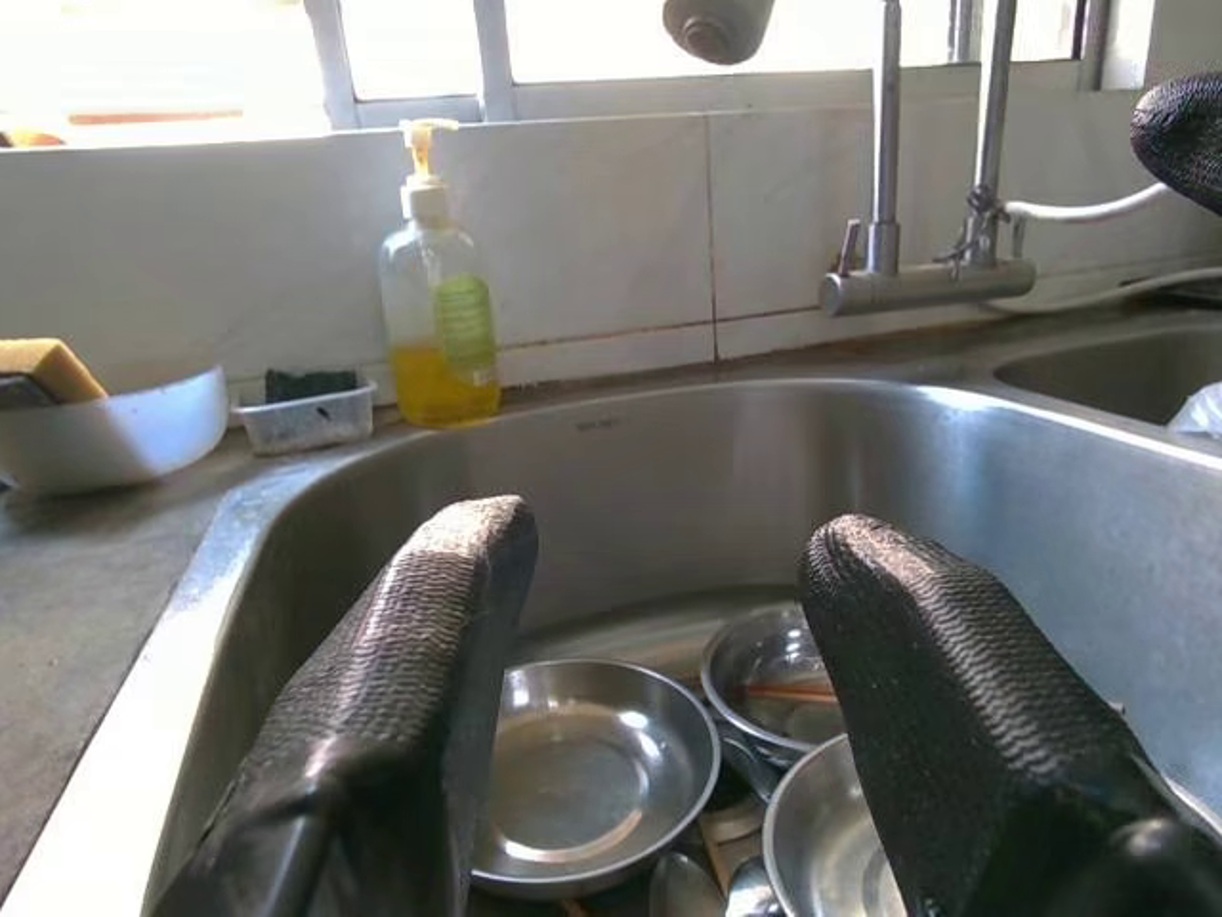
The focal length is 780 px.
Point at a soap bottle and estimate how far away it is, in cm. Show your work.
Pixel: (434, 291)
Opposite edges: (412, 123), (453, 424)
Size in pixels = √((453 - 412)² + (424 - 123)²) = 304 px
Real size ≈ 18.7 cm
Depth = focal length × real size / size in pixels = 780 × 18.7 / 304 = 48.0 cm
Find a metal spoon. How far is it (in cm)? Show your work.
Pixel: (680, 887)
Opposite edges: (652, 884), (715, 884)
Size in pixels = 715 - 652 = 63 px
Real size ≈ 3.2 cm
Depth = focal length × real size / size in pixels = 780 × 3.2 / 63 = 39.6 cm
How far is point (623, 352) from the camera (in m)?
0.604
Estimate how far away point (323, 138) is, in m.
0.502
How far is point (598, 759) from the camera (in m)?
0.475
